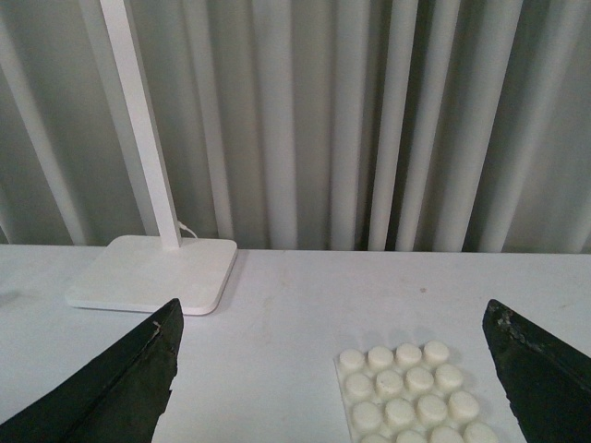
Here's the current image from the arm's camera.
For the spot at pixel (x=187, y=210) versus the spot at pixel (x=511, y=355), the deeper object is the spot at pixel (x=187, y=210).
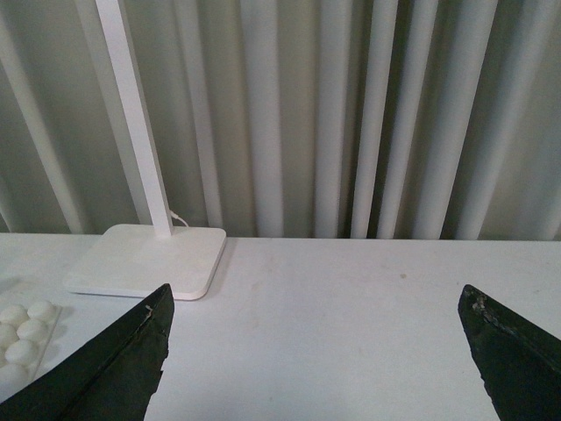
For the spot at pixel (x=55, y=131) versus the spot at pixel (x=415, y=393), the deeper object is the spot at pixel (x=55, y=131).
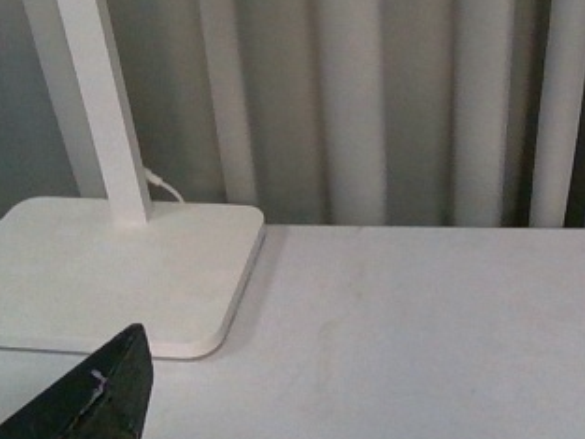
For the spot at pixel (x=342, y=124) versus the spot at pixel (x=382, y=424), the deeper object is the spot at pixel (x=342, y=124).
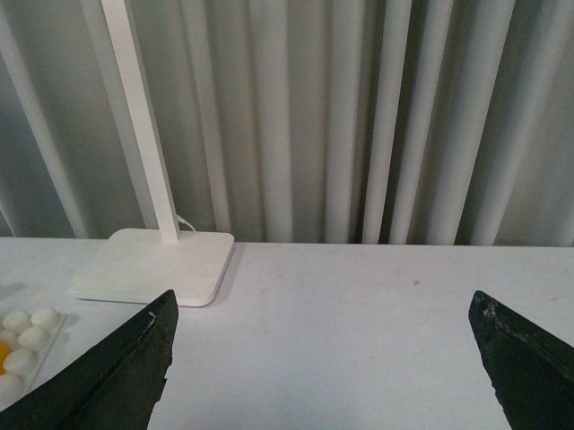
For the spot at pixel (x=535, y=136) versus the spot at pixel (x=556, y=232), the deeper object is the spot at pixel (x=556, y=232).
